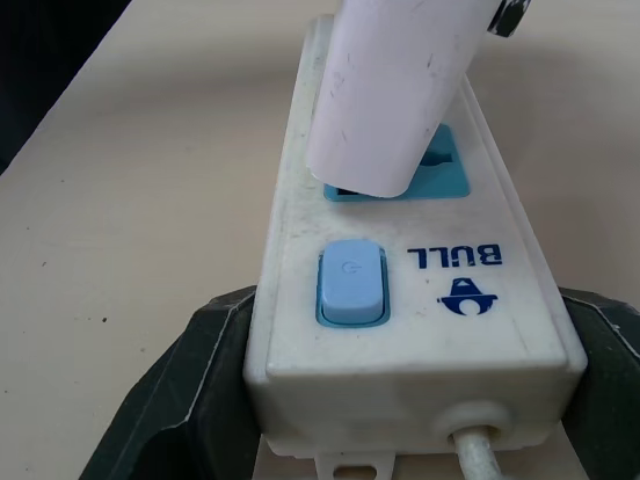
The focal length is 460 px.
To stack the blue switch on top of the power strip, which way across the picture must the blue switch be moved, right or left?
right
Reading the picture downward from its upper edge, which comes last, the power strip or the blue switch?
the power strip
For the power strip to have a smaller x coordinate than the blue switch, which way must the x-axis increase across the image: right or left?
left
